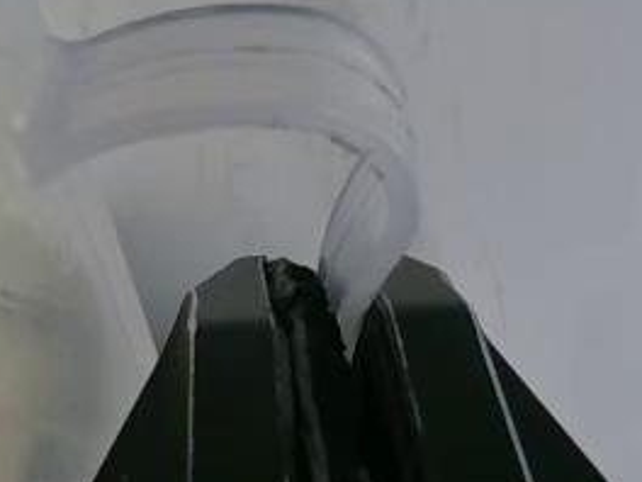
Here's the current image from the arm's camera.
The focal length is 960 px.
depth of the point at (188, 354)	2.8 inches
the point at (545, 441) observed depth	2.7 inches
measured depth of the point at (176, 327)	2.9 inches
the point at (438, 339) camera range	2.9 inches
